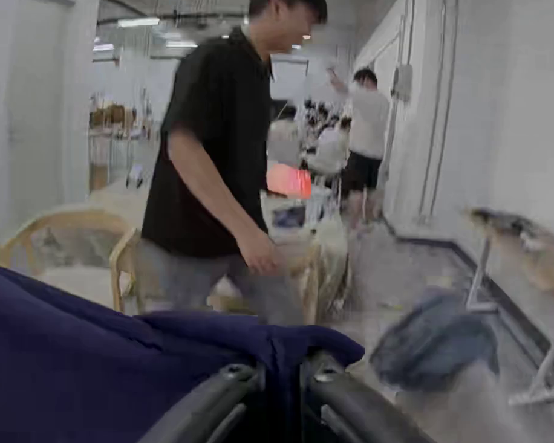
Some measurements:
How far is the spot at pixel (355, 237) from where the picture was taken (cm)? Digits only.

366.0

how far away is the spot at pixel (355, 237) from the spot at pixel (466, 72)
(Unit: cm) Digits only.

206.1

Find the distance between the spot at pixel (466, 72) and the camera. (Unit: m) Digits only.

2.753

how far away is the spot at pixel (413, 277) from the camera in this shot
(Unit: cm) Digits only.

280.9

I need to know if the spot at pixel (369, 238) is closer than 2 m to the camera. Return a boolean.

false

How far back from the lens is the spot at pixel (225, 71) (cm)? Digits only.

99.8

